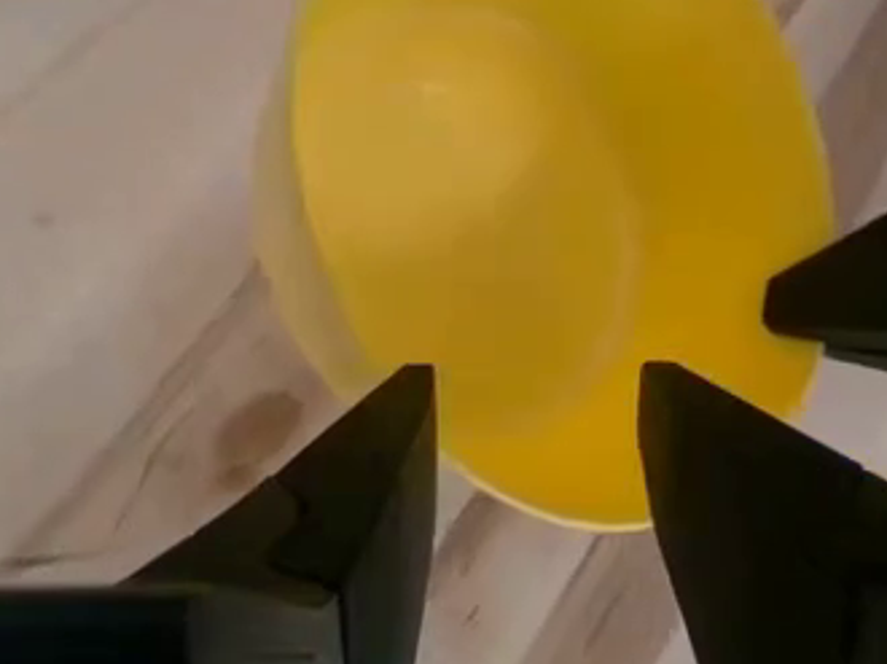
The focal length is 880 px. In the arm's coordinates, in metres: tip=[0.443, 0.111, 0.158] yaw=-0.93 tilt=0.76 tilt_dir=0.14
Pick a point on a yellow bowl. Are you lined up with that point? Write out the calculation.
Yellow bowl: at (544, 173)
Spot straight below the gripper: (273, 461)
Offset right in the picture ≈ 0.032 m
Offset up in the picture ≈ 0.057 m
Picture right, in the arm's axes = (cos(yaw), sin(yaw)) = (cos(-0.93), sin(-0.93)) = (0.598, -0.802)
Picture up, in the arm's axes = (-sin(yaw), cos(yaw)) = (0.802, 0.598)
Move = offset right × picture right + offset up × picture up = 0.032 × (0.598, -0.802) + 0.057 × (0.802, 0.598) = (0.065, 0.008) m
Goal = tip + move = (0.443, 0.111) + (0.065, 0.008) = (0.508, 0.119) m
Length of the move = √(0.065² + 0.008²) = 0.065 m
Lined up (within 0.02 m)? 0.065 ≥ 0.02, so no
